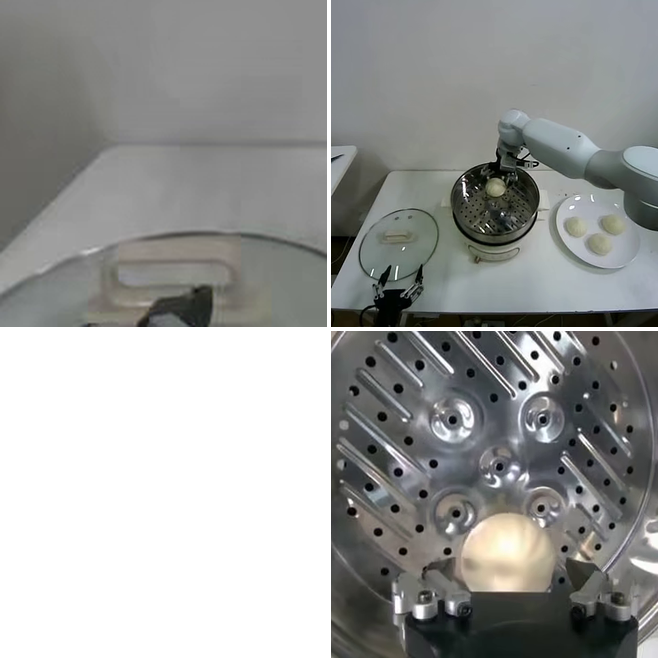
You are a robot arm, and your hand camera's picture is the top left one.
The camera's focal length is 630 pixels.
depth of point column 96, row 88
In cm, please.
81 centimetres
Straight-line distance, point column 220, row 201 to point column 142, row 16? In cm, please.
26 centimetres
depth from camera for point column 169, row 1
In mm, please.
741 millimetres
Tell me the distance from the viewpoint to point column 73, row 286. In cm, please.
51 centimetres
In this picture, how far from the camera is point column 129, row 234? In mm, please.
589 millimetres
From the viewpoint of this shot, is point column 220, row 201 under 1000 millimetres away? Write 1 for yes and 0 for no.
1
